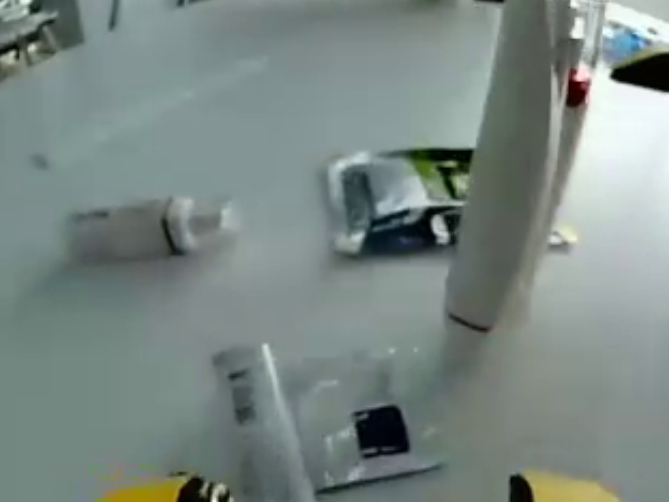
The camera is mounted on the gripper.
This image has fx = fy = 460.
Q1. Which is nearer to the camera, would you say: pixel 326,159 or pixel 296,13?
A1. I'd say pixel 326,159.

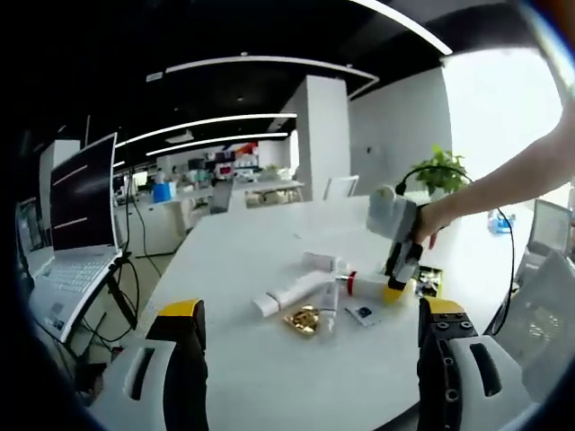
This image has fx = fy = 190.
Q2. Which is nearer to the camera, would you say: pixel 214,249 or pixel 225,105?
A2. I'd say pixel 214,249.

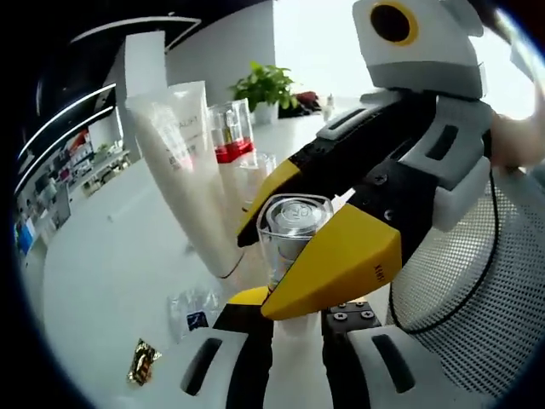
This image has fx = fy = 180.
Q3. Which is nearer to the camera, would you say: pixel 352,111 or pixel 292,221?
A3. I'd say pixel 292,221.

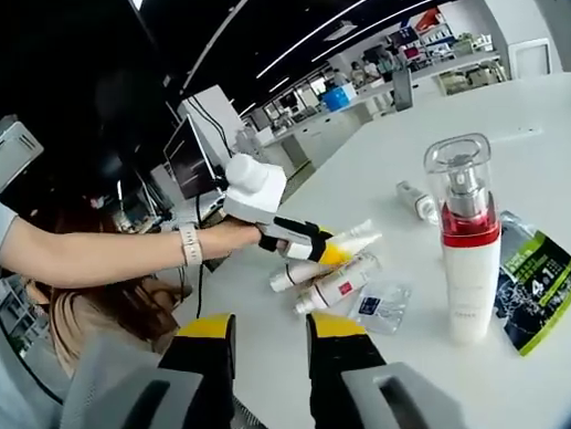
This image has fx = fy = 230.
Q4. Which is nearer to the camera, would you say: pixel 251,117 or pixel 447,187?
A4. I'd say pixel 447,187.

